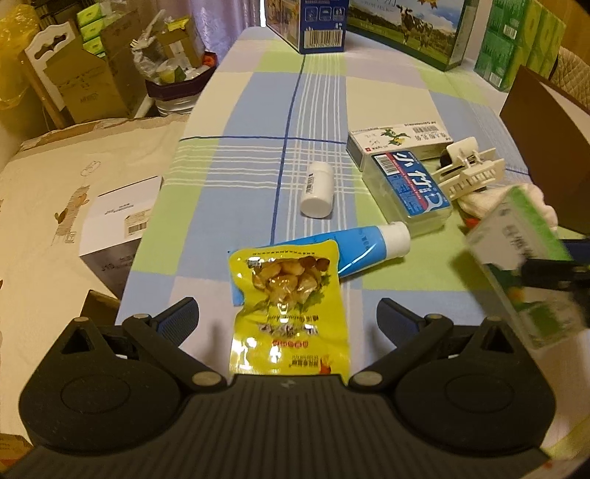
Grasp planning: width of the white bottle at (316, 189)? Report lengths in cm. 2.6 cm
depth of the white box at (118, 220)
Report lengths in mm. 328 mm
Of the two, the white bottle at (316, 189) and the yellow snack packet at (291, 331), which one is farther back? The white bottle
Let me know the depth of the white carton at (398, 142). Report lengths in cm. 26.2 cm
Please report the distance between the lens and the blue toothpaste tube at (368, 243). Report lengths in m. 0.199 m
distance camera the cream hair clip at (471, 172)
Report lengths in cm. 20.5 cm
